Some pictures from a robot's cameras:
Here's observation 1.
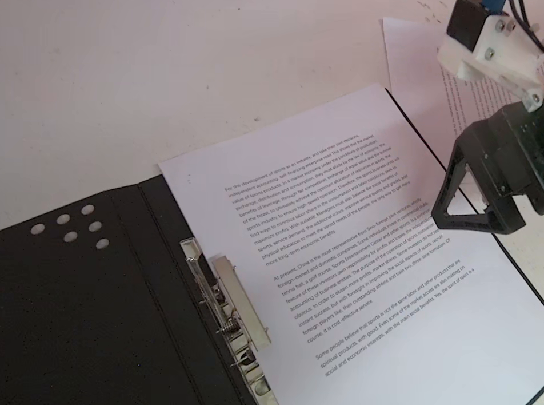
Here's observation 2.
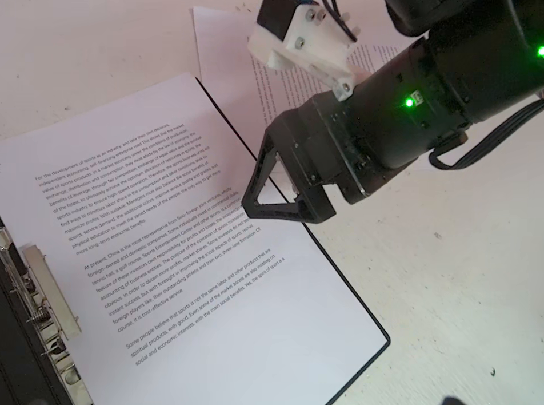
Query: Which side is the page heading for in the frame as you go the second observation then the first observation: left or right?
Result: right
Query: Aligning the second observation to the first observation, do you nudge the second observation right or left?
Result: right
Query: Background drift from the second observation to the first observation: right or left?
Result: right
